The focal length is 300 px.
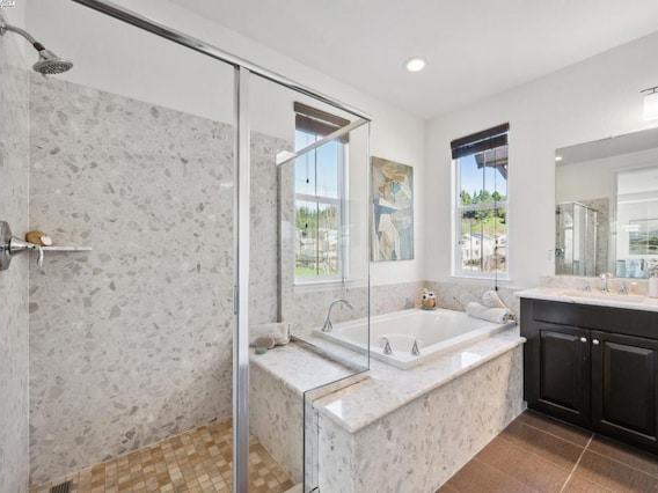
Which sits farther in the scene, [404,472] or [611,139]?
[611,139]

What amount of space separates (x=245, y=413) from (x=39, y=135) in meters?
1.68

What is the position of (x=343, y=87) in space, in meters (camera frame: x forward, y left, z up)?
(2.68, -0.14, 1.45)

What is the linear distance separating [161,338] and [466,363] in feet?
6.17

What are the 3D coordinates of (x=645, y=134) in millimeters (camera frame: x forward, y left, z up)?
(2008, -2267, 799)

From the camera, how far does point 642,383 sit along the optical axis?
1665 millimetres

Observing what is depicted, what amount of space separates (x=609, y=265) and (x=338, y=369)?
2215 mm

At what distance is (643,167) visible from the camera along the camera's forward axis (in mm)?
2033

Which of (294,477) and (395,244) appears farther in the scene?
(395,244)

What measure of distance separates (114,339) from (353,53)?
2.52 meters

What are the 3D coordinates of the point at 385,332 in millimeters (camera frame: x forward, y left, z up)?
(2634, -511, -776)

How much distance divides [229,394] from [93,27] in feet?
7.63

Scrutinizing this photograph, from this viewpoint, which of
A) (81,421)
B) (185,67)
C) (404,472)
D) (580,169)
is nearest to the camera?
(404,472)

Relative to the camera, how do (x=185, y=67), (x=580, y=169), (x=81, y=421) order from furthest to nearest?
(x=580, y=169)
(x=185, y=67)
(x=81, y=421)

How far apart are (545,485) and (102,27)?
11.2 feet

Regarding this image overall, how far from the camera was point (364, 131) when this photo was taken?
1.98 metres

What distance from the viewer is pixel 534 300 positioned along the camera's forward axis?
214cm

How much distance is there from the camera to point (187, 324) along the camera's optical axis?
6.47 feet

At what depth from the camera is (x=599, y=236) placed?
2205 mm

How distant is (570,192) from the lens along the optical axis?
235 cm

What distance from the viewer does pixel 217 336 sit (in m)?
2.08

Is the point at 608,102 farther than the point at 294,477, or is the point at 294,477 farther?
the point at 608,102

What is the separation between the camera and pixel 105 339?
1704 mm
